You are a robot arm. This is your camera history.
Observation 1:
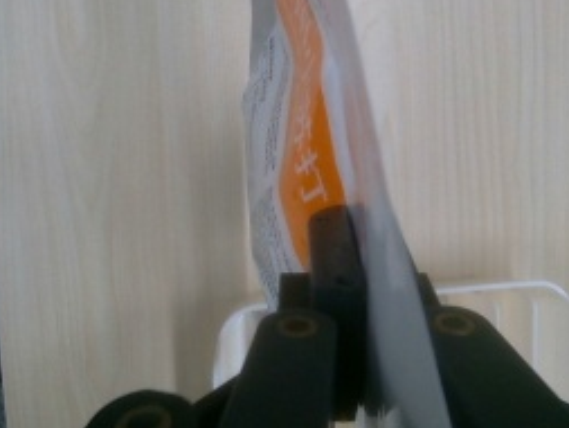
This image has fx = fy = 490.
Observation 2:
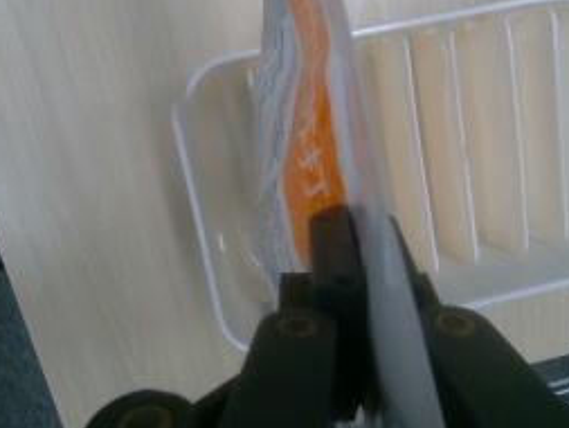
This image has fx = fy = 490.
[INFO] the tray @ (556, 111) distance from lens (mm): 252
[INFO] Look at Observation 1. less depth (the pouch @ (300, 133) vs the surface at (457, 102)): pouch @ (300, 133)
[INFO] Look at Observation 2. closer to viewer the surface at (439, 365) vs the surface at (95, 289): surface at (439, 365)
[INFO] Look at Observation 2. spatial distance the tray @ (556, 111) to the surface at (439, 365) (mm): 235
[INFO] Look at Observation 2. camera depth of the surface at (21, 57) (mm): 286
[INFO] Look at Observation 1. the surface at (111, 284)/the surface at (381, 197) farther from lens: surface at (111, 284)
